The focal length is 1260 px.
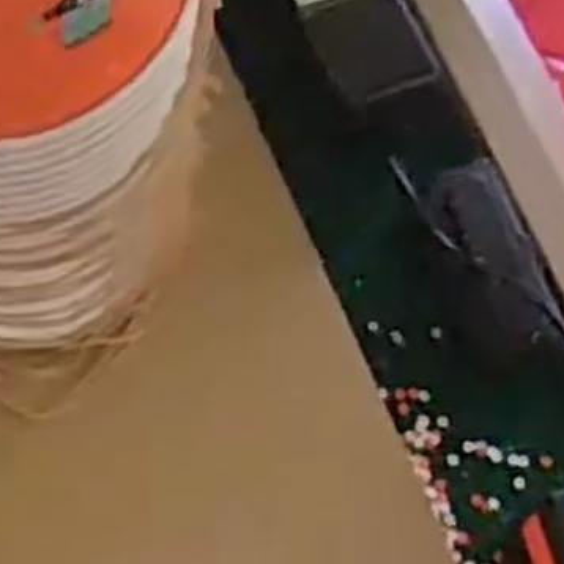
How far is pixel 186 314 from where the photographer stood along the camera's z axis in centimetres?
61.4

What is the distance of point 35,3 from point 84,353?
262 mm

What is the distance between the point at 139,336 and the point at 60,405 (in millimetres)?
51

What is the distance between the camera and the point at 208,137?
2.026 ft

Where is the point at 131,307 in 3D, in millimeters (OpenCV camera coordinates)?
(-74, 13, 617)

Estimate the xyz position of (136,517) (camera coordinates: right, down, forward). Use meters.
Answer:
(-0.071, 0.114, 0.608)

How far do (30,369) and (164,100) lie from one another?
0.193 m

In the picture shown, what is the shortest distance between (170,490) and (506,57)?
306 millimetres

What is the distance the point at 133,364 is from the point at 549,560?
0.211m

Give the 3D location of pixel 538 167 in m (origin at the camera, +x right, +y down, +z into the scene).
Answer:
(0.135, -0.061, 0.681)

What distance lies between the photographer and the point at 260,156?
2.091 ft

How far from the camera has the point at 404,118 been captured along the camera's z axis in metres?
0.655

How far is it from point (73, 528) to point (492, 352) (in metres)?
0.224

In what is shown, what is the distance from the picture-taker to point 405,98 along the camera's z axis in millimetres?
654

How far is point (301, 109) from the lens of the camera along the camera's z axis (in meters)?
0.675

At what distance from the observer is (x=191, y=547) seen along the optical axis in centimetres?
60.4

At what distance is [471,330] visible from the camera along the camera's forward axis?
64.0cm

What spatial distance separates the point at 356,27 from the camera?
2.164ft
